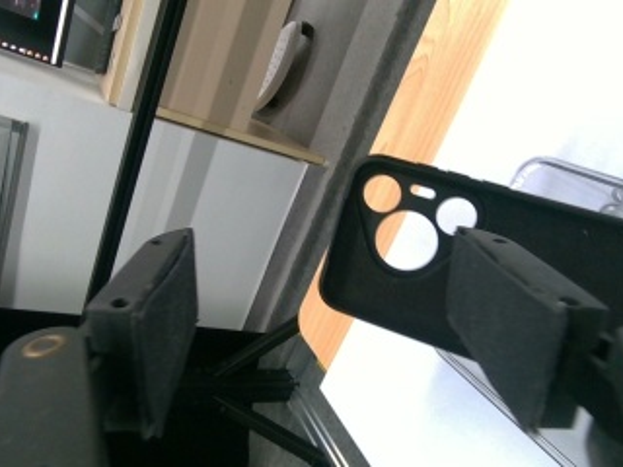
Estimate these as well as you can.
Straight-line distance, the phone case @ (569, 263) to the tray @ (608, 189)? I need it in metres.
Just about 0.072 metres.
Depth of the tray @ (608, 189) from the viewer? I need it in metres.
Its depth is about 0.231 metres.
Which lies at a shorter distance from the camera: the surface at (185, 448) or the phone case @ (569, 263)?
The nearer one is the phone case @ (569, 263).
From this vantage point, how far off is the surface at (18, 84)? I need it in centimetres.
Maybe 96.7 centimetres.
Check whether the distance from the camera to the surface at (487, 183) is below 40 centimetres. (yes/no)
Yes.
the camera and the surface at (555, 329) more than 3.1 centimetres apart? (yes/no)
Yes.
